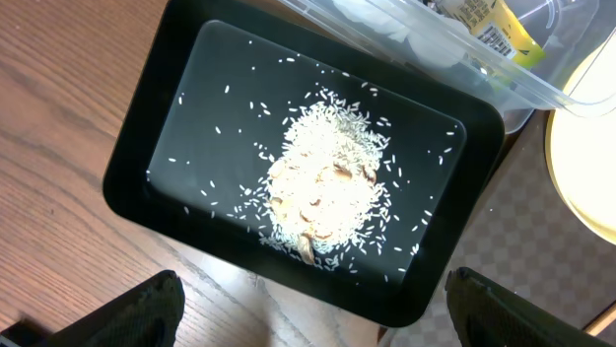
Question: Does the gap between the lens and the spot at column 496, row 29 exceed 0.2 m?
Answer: yes

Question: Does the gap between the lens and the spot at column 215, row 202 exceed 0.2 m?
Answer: yes

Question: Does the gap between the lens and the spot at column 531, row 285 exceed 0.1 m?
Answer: yes

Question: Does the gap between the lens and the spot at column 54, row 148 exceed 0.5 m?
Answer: no

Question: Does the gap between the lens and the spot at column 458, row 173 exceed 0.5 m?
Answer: no

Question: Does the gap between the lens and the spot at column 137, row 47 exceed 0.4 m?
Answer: no

